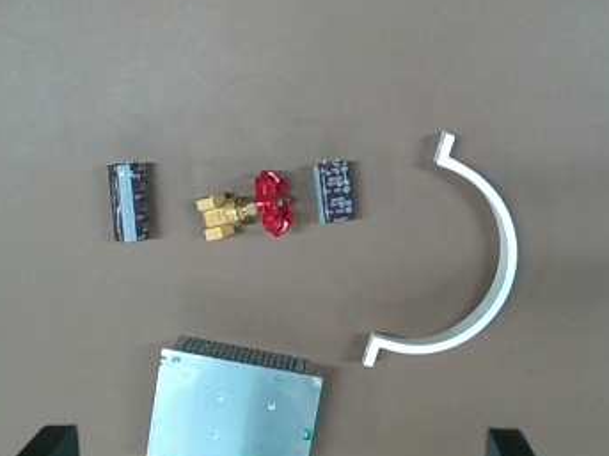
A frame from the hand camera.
(1) I'm wondering how far the surface at (226, 309) is from the surface at (192, 238). Answer in centimeters.
Solution: 6.6 centimetres.
(2) What's the camera's distance to the surface at (437, 105) in centimeters?
Solution: 54.8 centimetres.
(3) distance from camera to the surface at (226, 309) in centimeters?
Solution: 58.0 centimetres.
(4) How far away does the surface at (373, 322) sit from the point where this was shot in centimeters?
Solution: 57.7 centimetres.
(5) Tell me the distance between the surface at (373, 322) and the surface at (569, 345). Answer in centimeters.
Solution: 16.6 centimetres.
